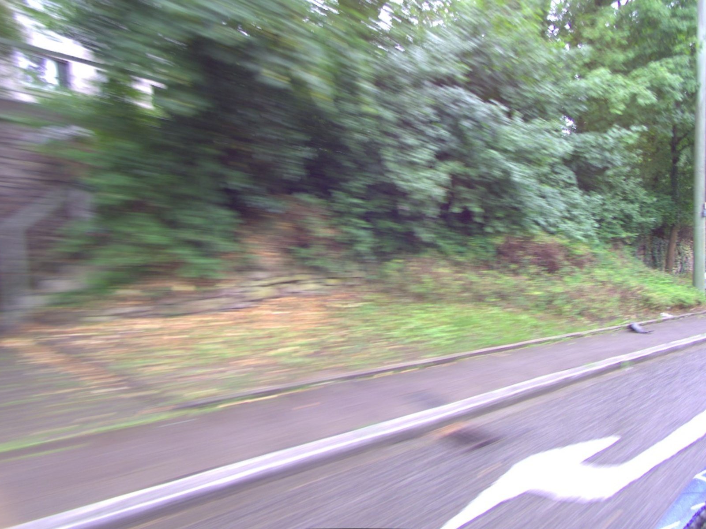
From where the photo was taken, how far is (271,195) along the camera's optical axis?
8.28 meters

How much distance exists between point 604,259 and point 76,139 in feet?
40.4

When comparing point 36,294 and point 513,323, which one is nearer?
point 36,294

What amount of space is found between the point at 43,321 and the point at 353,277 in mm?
4879

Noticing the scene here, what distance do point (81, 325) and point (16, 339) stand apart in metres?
0.77

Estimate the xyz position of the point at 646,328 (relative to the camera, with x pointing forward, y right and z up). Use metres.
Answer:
(9.08, 6.12, -1.28)

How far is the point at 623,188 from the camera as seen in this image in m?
14.9

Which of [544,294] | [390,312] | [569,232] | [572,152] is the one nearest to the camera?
[390,312]

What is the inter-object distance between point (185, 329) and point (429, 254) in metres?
5.19

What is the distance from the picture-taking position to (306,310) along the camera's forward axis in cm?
702

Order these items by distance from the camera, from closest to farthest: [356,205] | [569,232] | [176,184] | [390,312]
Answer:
[176,184] < [390,312] < [356,205] < [569,232]

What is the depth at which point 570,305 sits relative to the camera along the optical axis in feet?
29.0

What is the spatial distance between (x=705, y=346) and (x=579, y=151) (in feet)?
20.7

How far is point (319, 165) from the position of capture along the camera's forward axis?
9.11 meters

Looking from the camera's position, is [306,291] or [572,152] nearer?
[306,291]

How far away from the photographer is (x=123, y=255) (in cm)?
631

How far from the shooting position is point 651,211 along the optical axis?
1505 centimetres

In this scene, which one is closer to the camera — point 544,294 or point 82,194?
point 82,194

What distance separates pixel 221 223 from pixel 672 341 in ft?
27.2

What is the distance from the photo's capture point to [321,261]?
772cm

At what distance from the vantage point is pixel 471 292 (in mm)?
8842

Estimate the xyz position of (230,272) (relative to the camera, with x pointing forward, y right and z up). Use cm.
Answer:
(694, -193, -12)

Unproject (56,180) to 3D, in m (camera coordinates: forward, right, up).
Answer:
(7.47, -5.03, 1.37)
